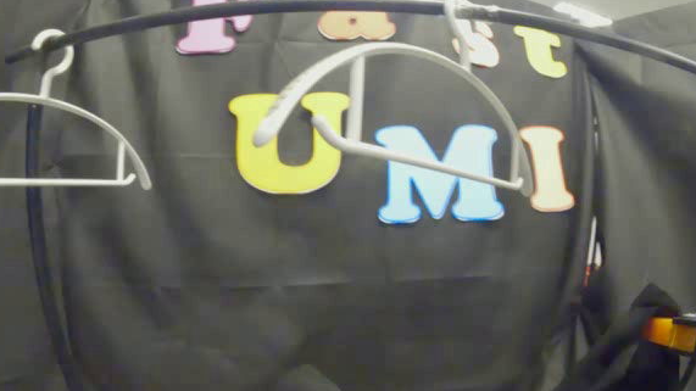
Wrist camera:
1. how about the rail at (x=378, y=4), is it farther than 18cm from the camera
yes
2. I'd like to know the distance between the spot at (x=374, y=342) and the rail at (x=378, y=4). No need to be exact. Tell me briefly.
About 100cm.
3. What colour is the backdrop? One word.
Black
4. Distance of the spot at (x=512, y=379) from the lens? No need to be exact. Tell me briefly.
Roughly 114cm from the viewpoint.
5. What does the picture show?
Two pale hangers hang from a dark curved rail in front of black fabric decorated with colourful letters.
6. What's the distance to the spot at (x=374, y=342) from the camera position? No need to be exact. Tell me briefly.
Depth: 105cm.
